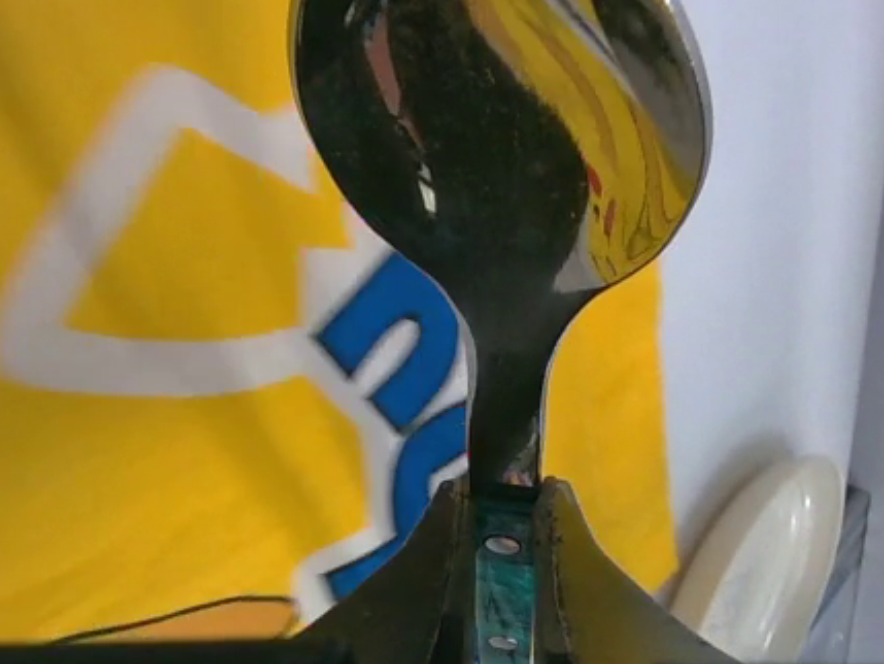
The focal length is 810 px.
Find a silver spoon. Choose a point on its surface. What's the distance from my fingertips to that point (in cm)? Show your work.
Where the fingertips would meet: at (504, 497), depth ~ 14.9 cm
Silver spoon: at (499, 71), depth ~ 10.1 cm
Ahead = object depth - fingertip depth = 10.1 - 14.9 = -4.8 cm
Right of the fingertips ~ -0.1 cm
Down from the fingertips ~ -5.9 cm
Straight-line distance = sqrt(ahead**2 + right**2 + down**2) = sqrt((-4.8)**2 + (-0.1)**2 + (-5.9)**2) = 7.6 cm
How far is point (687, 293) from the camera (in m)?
0.316
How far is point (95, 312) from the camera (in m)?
0.145
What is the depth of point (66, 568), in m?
0.156
